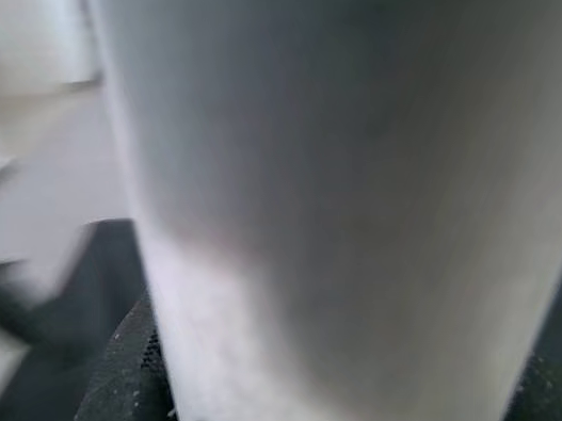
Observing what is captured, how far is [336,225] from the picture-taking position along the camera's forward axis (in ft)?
0.152

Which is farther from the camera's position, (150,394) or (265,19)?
(150,394)

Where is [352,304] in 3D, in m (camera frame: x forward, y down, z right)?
(0.052, 0.011, 0.008)

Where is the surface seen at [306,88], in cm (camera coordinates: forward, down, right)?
(4.0, -1.1, 0.2)

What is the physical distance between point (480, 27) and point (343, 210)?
0.069 feet

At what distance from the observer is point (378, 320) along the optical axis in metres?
0.053

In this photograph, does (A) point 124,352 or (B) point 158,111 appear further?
(A) point 124,352

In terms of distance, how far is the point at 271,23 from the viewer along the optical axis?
1.48 inches

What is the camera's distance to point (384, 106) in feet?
0.133

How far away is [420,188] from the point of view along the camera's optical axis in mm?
45

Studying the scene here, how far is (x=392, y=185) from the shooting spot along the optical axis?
0.146 ft

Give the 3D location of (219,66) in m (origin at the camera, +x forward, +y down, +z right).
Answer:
(0.040, -0.013, -0.006)

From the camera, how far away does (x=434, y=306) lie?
0.174 ft

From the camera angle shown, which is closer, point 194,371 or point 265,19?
point 265,19

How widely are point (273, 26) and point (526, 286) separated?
0.046 metres

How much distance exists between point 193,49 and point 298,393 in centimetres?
4.6

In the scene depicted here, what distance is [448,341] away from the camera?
0.057m

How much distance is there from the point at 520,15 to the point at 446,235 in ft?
0.074

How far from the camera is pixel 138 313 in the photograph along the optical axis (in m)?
0.072

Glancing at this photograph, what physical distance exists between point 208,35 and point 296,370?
0.043 meters
